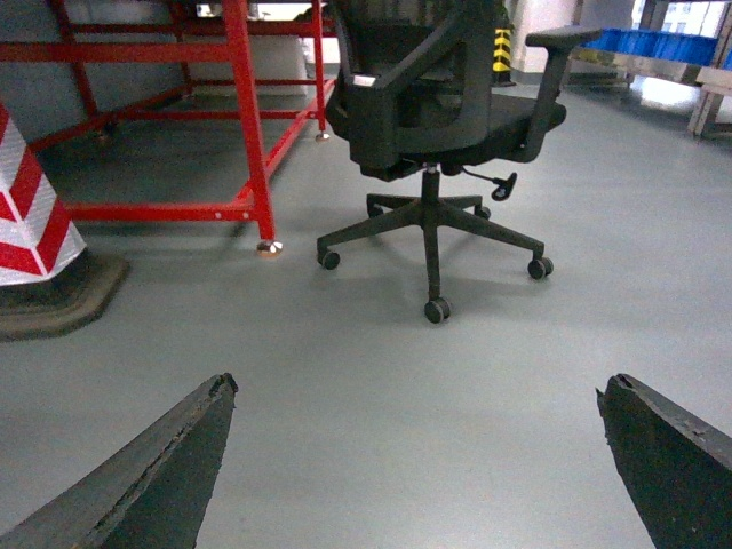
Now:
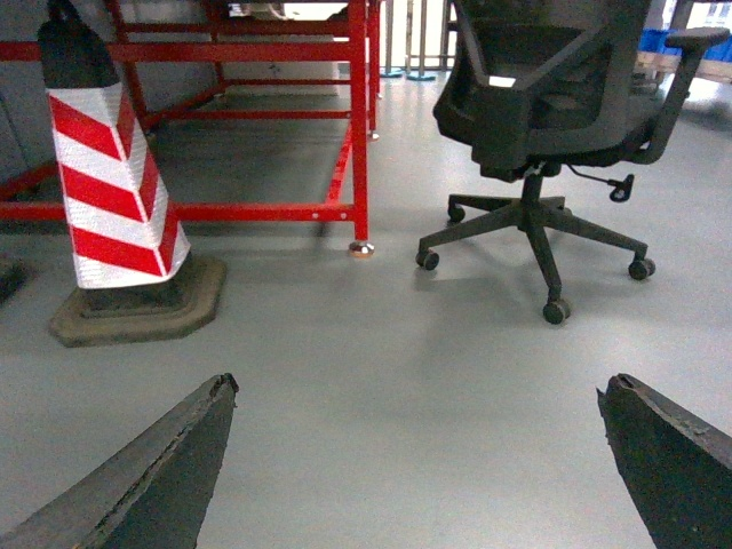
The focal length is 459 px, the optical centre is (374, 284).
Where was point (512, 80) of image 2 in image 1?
[373, 79]
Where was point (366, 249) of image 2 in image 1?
[274, 249]
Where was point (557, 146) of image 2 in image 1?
[422, 145]
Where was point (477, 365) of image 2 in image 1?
[343, 363]
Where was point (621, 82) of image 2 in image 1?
[480, 81]
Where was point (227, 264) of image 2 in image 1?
[129, 263]
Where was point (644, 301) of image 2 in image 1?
[536, 300]
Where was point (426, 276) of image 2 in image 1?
[325, 275]
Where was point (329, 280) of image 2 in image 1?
[227, 279]
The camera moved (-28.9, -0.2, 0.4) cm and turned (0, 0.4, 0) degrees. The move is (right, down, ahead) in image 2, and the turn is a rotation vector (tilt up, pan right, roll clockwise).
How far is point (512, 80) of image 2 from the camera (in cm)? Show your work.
Match in image 1: (373, 79)
Lens distortion: small
Without the rotation = (373, 79) rotated by (0, -0.4, 0) degrees = (370, 79)
Disparity in x = 370 - 512 = -142 px
Pixels from centre = 370 - 374 = -4 px
Depth = (focal length * move right - pixels from centre * move ahead) / disparity = (459 * (-28.9) - (-4) * 0.4) / (-142) = (-13265.1 - (-1.6)) / (-142) = -13263.5 / (-142) = 93.4 cm
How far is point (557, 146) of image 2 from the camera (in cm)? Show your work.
Match in image 1: (422, 145)
Lens distortion: small
Without the rotation = (422, 145) rotated by (0, -0.4, 0) degrees = (419, 145)
Disparity in x = 419 - 557 = -138 px
Pixels from centre = 419 - 374 = 45 px
Depth = (focal length * move right - pixels from centre * move ahead) / disparity = (459 * (-28.9) - 45 * 0.4) / (-138) = (-13265.1 - 18) / (-138) = -13283.1 / (-138) = 96.3 cm
